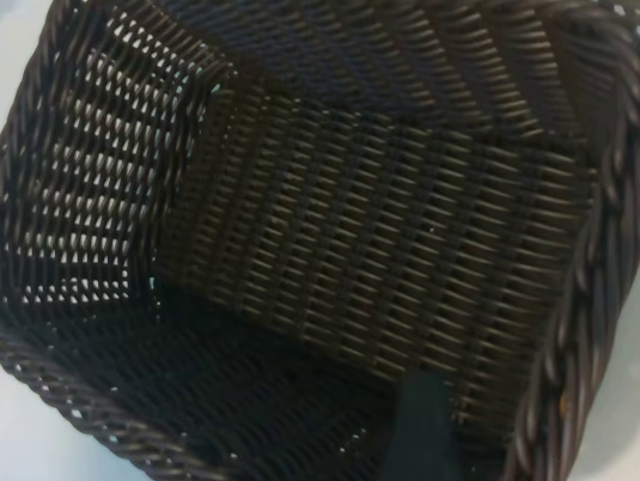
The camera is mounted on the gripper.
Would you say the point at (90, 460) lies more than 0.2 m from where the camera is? yes
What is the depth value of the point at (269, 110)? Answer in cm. 37 cm
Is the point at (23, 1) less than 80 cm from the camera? yes
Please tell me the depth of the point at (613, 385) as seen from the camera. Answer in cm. 24 cm
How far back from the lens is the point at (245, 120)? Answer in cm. 37 cm
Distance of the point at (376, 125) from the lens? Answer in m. 0.33 m
